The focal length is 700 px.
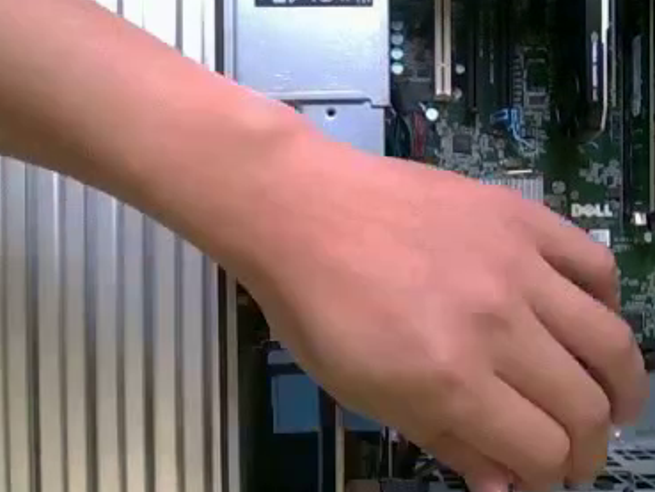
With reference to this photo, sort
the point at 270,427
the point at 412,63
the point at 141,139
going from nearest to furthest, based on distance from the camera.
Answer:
the point at 141,139 < the point at 270,427 < the point at 412,63

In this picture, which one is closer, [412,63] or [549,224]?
[549,224]

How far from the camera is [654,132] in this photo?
1.406 feet

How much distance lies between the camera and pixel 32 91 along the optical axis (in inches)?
8.47

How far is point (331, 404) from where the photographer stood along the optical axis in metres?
0.31

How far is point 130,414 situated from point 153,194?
0.29m

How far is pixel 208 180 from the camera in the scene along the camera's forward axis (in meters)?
0.21

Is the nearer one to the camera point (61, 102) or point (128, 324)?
point (61, 102)

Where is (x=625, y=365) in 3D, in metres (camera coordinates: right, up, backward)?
(0.099, -0.040, -0.230)

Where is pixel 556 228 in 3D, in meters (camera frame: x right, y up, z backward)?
(0.077, 0.006, -0.238)

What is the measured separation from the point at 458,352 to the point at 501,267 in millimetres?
31

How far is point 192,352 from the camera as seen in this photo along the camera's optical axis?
46.4 cm

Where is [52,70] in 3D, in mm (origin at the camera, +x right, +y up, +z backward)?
(-83, 53, -214)

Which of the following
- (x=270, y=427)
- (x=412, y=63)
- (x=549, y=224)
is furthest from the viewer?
(x=412, y=63)

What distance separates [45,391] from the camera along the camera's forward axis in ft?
1.52

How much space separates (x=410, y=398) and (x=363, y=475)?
131mm

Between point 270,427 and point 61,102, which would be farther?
point 270,427

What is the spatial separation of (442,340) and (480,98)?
10.69 inches

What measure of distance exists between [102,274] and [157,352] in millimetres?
63

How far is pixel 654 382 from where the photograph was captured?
1.489 feet

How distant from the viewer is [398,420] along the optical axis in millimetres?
215

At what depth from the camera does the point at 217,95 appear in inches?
8.56

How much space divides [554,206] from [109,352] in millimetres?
305
